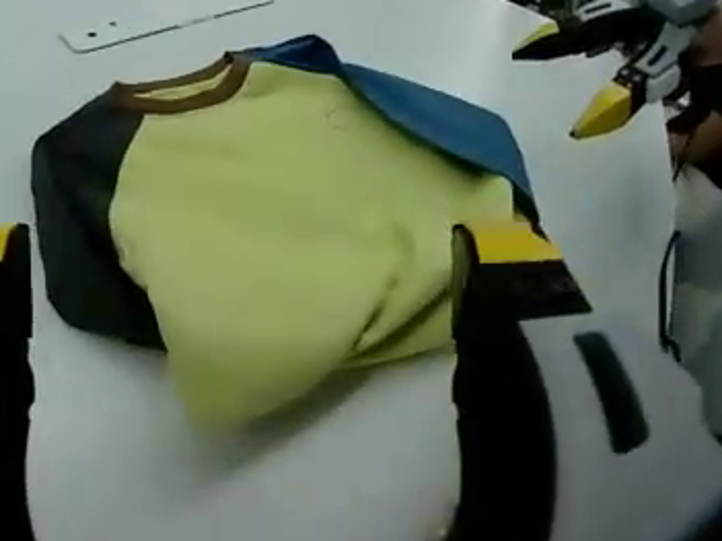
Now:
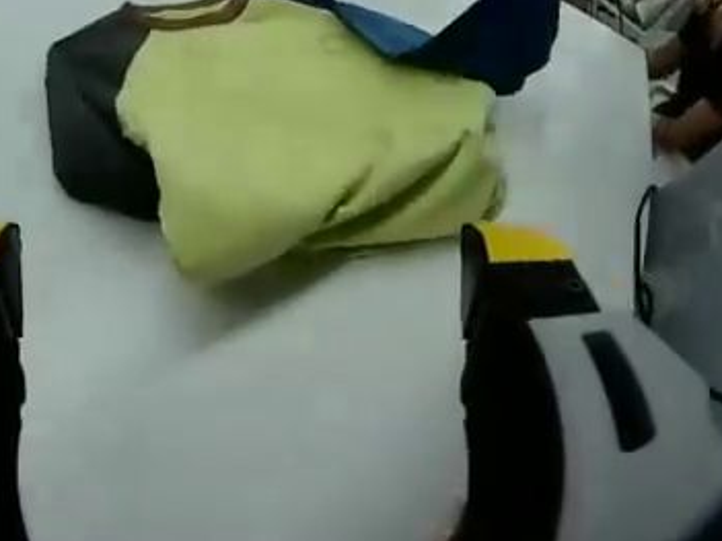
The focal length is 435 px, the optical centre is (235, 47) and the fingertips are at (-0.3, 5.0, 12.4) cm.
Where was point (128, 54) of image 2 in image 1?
[120, 148]
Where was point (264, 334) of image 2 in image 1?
[281, 464]
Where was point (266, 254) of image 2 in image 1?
[284, 392]
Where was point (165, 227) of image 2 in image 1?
[171, 363]
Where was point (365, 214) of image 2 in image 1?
[387, 338]
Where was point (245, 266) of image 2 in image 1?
[262, 406]
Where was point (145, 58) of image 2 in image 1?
[138, 152]
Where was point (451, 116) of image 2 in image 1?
[477, 206]
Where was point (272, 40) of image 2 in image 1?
[275, 118]
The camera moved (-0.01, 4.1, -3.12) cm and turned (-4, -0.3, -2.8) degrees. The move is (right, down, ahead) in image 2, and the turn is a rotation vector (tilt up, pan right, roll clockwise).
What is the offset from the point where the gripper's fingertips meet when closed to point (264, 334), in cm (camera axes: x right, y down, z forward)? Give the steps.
Match in image 1: (281, 464)
Lens distortion: too large to triangulate
Depth ≈ 16.4 cm
Right of the camera ≈ 1.3 cm
Down from the camera ≈ 12.9 cm
From the fingertips = (right, down, depth) − fingertips = (1.3, 12.9, 16.4) − (-0.3, 5.0, 12.4) = (1.6, 7.9, 4.0) cm
Between the fingers? no
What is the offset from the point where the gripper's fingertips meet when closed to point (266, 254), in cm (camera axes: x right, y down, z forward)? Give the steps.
Match in image 1: (284, 392)
Lens distortion: too large to triangulate
Depth ≈ 16.6 cm
Right of the camera ≈ 1.3 cm
Down from the camera ≈ 8.6 cm
From the fingertips = (right, down, depth) − fingertips = (1.3, 8.6, 16.6) − (-0.3, 5.0, 12.4) = (1.6, 3.6, 4.2) cm
Between the fingers? no
